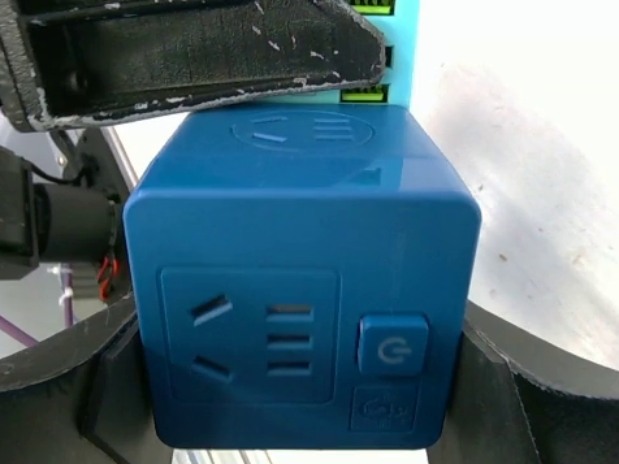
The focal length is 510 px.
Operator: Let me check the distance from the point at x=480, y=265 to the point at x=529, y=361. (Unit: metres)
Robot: 0.153 metres.
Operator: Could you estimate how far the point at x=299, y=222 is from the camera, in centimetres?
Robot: 8.2 centimetres.
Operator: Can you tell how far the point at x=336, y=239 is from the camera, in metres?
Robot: 0.083 metres.
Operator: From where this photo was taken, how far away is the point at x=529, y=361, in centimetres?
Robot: 8.6 centimetres.
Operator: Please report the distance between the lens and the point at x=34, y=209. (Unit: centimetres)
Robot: 35.9 centimetres.
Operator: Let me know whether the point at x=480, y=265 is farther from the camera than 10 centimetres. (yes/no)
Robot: Yes.
